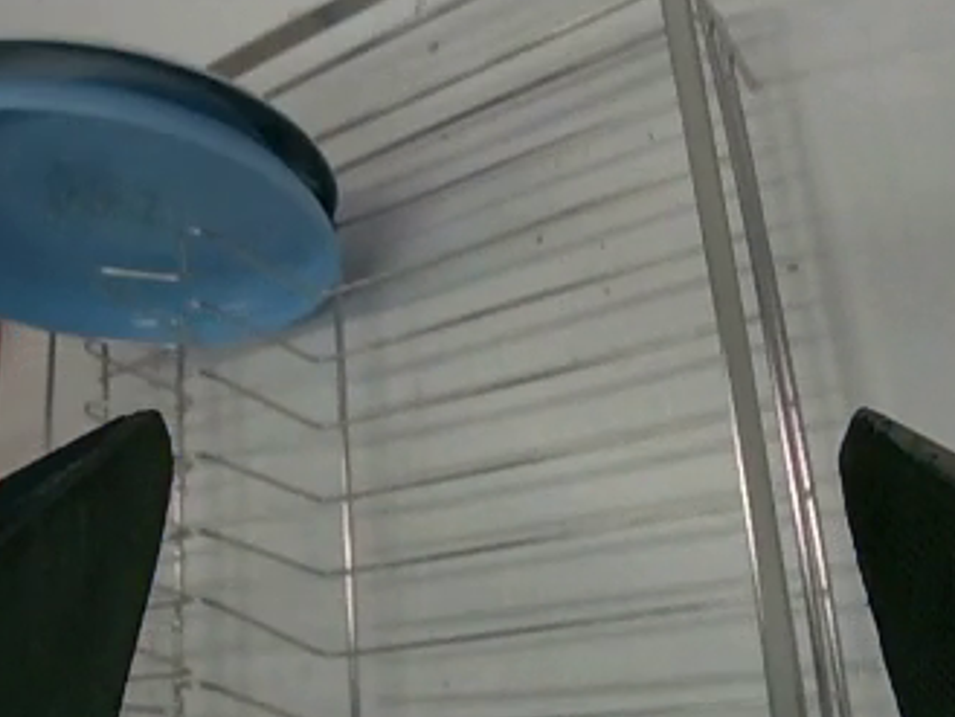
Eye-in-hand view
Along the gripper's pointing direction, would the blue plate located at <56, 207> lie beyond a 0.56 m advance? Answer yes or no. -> no
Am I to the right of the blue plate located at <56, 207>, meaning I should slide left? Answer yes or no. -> yes
